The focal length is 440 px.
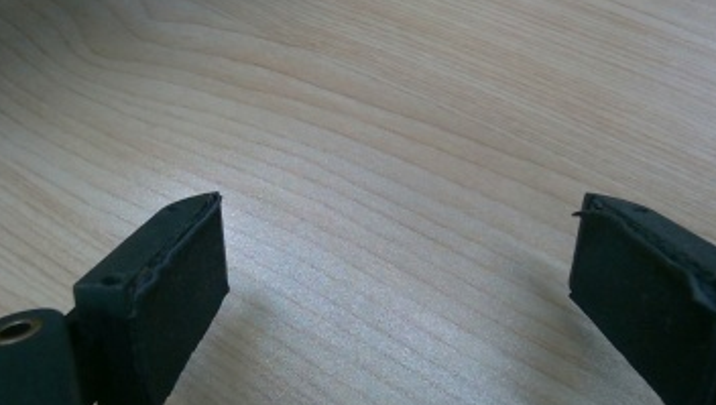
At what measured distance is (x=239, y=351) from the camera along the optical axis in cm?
10.5

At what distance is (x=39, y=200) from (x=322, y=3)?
117 mm

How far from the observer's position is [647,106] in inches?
5.47

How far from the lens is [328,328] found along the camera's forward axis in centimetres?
10.7

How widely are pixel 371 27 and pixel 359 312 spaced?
105 millimetres

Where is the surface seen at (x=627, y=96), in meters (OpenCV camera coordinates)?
(0.088, -0.034, 0.142)

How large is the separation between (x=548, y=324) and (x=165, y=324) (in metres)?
0.085

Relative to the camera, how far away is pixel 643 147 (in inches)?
5.17

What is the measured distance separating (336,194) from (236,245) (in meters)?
0.031

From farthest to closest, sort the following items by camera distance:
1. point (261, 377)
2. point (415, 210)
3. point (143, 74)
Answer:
point (143, 74) > point (415, 210) > point (261, 377)

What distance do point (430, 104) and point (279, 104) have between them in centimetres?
4.9

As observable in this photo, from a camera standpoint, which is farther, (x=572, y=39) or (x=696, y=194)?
(x=572, y=39)

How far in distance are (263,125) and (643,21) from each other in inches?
5.64

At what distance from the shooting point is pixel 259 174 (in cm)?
12.9

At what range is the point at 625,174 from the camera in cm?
12.7

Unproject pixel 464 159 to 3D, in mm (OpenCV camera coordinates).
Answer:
(32, -13, 131)

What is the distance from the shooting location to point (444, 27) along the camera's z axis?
0.160 meters

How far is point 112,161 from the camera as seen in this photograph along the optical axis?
0.133m

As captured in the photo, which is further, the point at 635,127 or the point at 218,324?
the point at 635,127

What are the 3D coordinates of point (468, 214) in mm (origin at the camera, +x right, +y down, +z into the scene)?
(30, 3, 122)

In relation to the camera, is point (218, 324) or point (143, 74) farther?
point (143, 74)

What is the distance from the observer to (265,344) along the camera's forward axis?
0.105 metres

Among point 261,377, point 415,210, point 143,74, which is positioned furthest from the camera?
point 143,74
